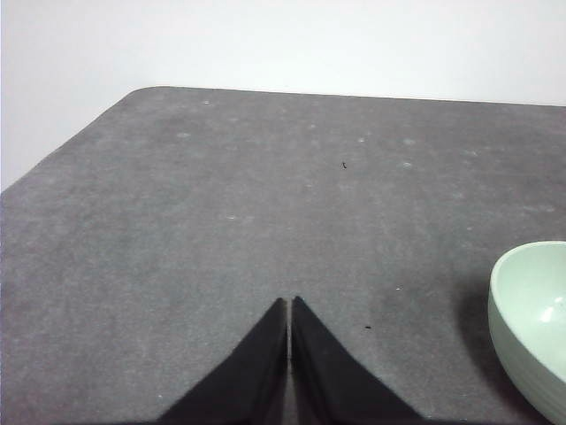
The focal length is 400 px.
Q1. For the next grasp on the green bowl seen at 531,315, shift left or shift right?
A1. right

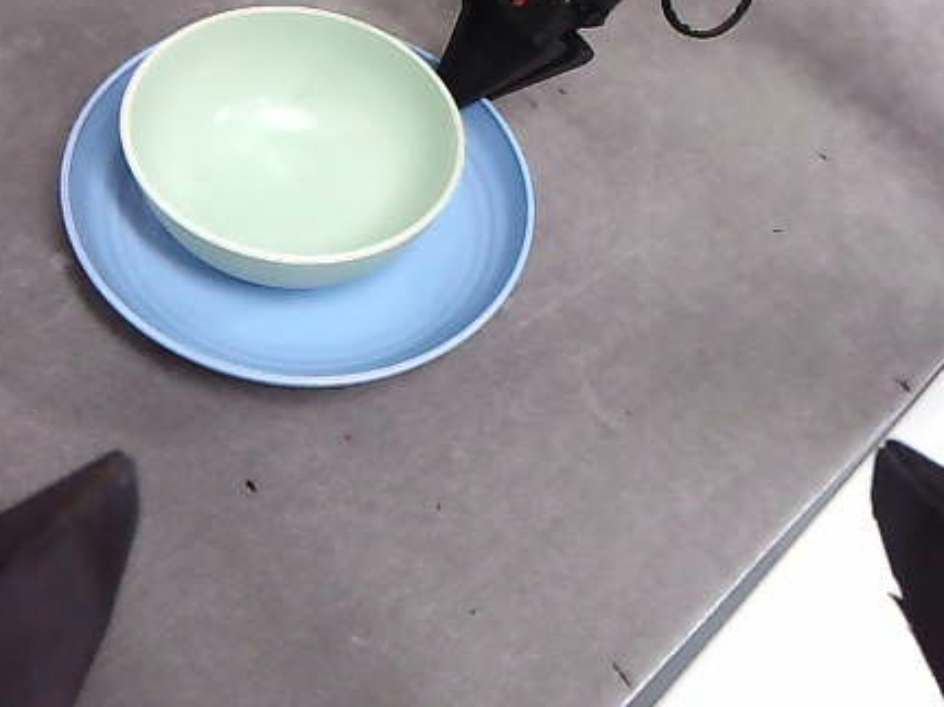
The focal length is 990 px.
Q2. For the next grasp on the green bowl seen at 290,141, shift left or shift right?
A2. left

